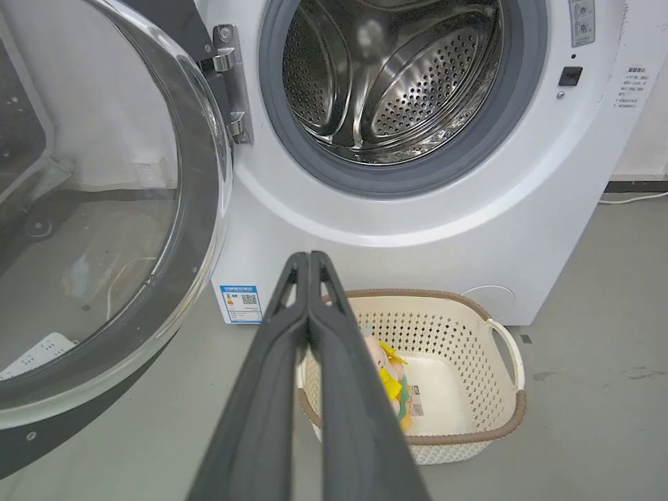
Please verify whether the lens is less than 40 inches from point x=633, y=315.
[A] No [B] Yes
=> [B] Yes
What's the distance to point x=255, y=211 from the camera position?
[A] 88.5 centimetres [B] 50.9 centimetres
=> [B] 50.9 centimetres
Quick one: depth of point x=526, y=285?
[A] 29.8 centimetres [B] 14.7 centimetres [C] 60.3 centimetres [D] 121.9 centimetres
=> [C] 60.3 centimetres
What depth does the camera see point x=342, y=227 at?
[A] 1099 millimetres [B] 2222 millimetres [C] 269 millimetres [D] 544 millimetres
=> [D] 544 millimetres
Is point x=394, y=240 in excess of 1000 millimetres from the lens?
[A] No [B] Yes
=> [A] No
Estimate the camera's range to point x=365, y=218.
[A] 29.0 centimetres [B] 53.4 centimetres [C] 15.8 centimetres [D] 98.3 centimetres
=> [B] 53.4 centimetres
